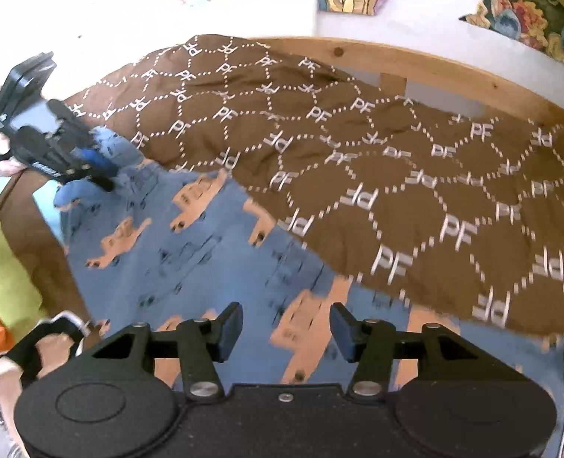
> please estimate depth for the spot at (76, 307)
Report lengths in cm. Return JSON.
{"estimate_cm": 21.2}
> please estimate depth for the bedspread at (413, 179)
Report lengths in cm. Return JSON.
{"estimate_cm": 26.0}
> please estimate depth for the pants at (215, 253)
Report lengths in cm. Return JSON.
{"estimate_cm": 25.0}
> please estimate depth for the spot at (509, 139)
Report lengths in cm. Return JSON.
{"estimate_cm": 26.0}
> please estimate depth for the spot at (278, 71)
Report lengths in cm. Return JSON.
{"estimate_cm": 42.1}
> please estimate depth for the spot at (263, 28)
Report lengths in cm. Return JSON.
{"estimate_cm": 54.1}
